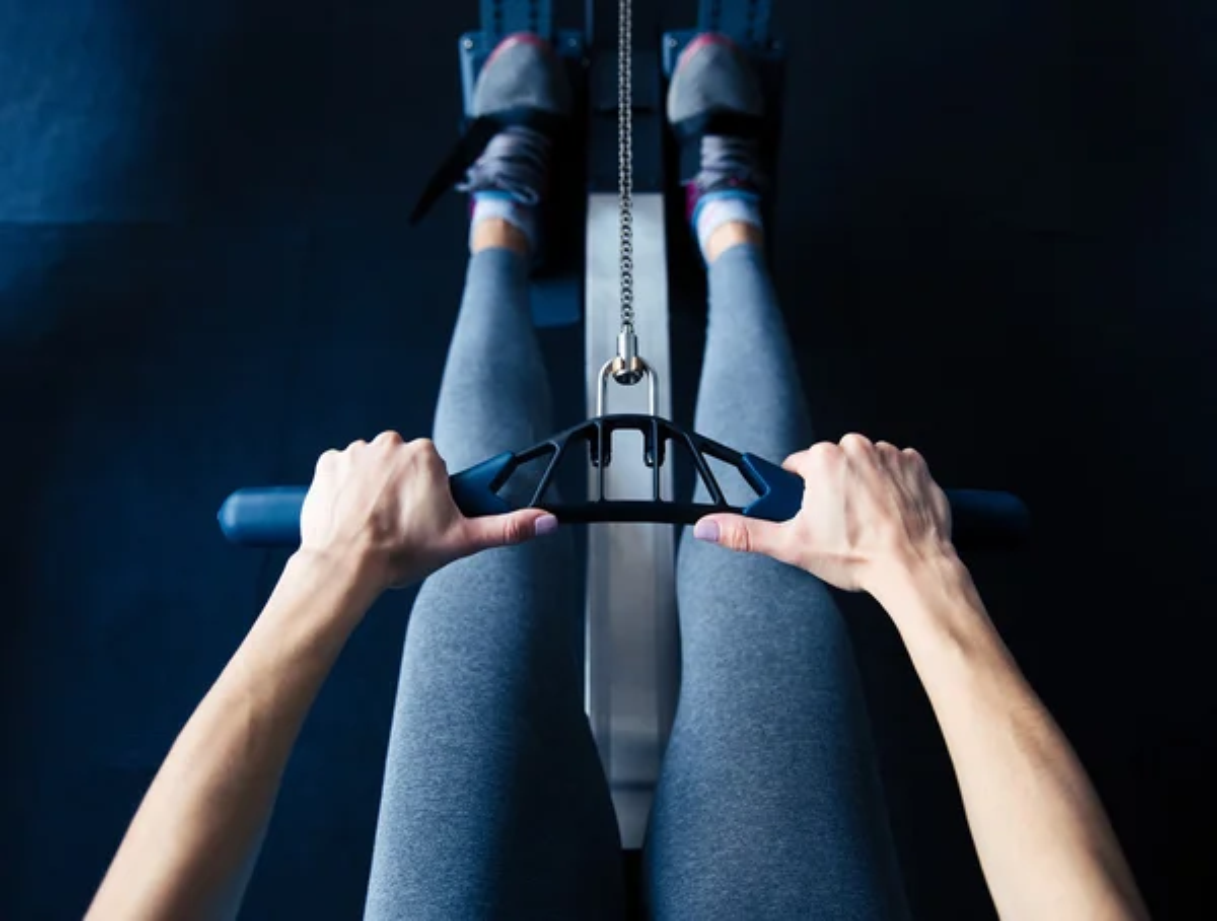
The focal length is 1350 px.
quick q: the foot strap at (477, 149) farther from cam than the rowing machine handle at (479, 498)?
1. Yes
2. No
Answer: 1.
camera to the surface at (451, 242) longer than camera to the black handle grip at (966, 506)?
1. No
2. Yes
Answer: 2.
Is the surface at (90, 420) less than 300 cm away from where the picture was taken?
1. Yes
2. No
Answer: 1.
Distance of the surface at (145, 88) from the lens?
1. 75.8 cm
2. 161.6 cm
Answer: 2.
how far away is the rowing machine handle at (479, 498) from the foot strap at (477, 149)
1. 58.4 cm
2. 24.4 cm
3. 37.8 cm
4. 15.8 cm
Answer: 1.
